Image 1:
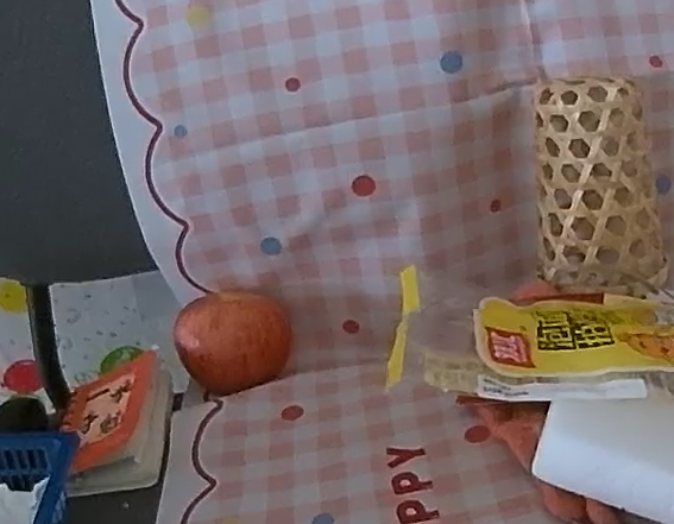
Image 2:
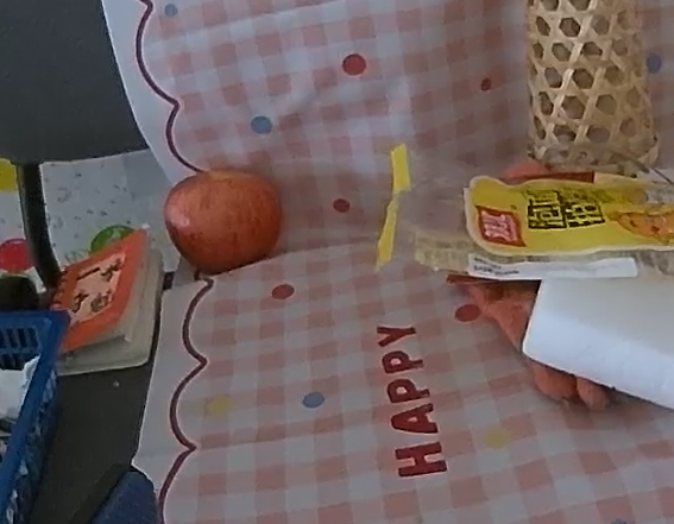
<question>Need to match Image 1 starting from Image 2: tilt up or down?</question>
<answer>up</answer>
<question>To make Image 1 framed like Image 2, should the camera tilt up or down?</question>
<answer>down</answer>
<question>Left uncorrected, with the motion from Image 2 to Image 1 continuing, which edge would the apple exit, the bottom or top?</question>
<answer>bottom</answer>
